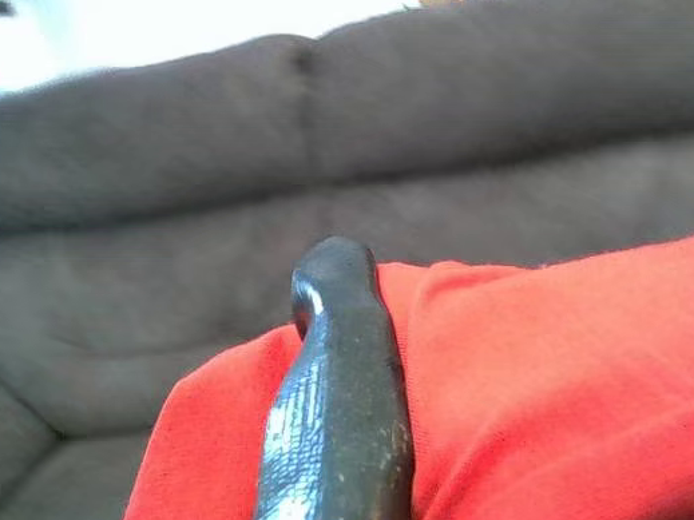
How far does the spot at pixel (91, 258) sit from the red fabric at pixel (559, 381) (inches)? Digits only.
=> 34.3
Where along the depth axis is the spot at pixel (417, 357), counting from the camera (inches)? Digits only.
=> 2.5
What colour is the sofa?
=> Dark grey
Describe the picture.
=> A shiny black gripper finger reaches up in front of bright red fabric, with a grey sofa behind it.
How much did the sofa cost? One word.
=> Unknown
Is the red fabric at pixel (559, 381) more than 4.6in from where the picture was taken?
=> no
